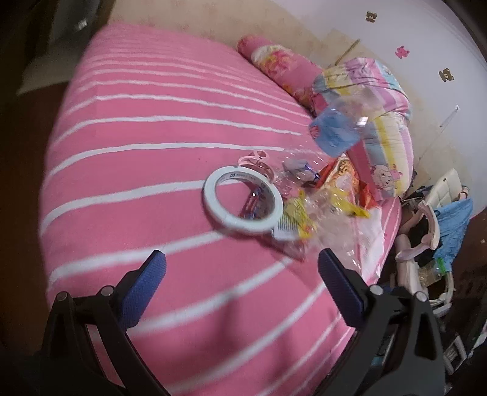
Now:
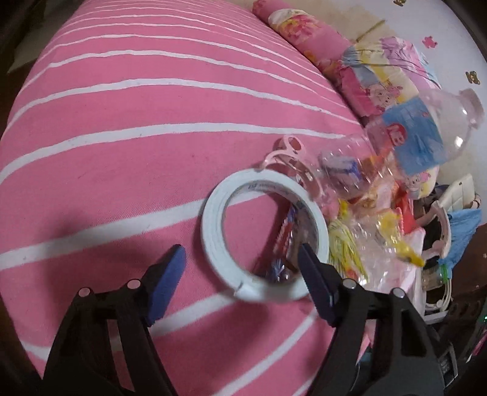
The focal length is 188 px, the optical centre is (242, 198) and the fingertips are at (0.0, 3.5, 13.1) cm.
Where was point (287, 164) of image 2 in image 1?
[254, 165]
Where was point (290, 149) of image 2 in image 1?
[257, 156]
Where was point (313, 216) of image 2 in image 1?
[272, 191]
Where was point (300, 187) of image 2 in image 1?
[263, 176]
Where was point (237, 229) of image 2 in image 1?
[224, 197]
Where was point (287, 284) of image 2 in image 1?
[254, 223]
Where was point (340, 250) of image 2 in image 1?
[299, 215]
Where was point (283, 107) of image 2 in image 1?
[256, 132]
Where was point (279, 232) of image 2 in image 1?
[249, 200]
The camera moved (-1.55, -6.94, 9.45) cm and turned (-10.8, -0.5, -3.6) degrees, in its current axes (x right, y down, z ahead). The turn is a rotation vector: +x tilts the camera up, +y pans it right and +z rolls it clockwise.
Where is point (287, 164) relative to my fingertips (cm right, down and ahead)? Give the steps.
In image 1: (254, 165)
Lens distortion: small
With the camera's turn undone = (254, 165) rotated by (10.8, 0.5, 3.6) degrees = (260, 128)
Parallax in y = 128 - 164 = -36 px
Pixels from centre = 128 - 198 = -70 px
Depth = (focal length · move down - pixels from centre · move ahead) / parallax = (188 · (-6.94) - (-70) · 9.45) / (-36) = (-1304.72 - (-661.5)) / (-36) = -643.22 / (-36) = 17.9 cm
Right of the camera ≈ 4.4 cm
Down from the camera ≈ -3.3 cm
Offset = (right, down, depth) - fingertips = (4.4, -3.3, 17.9) - (0.0, 3.5, 13.1) = (4.4, -6.8, 4.8) cm
Is that point where the fingertips would close? no
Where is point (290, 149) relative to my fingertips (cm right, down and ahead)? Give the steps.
In image 1: (257, 156)
Lens distortion: small
With the camera's turn undone = (257, 156) rotated by (10.8, 0.5, 3.6) degrees = (264, 118)
Parallax in y = 118 - 149 = -31 px
Pixels from centre = 118 - 198 = -80 px
Depth = (focal length · move down - pixels from centre · move ahead) / parallax = (188 · (-6.94) - (-80) · 9.45) / (-31) = (-1304.72 - (-756)) / (-31) = -548.72 / (-31) = 17.7 cm
Right of the camera ≈ 4.9 cm
Down from the camera ≈ -4.9 cm
Offset = (right, down, depth) - fingertips = (4.9, -4.9, 17.7) - (0.0, 3.5, 13.1) = (4.9, -8.4, 4.6) cm
Is that point where the fingertips would close? no
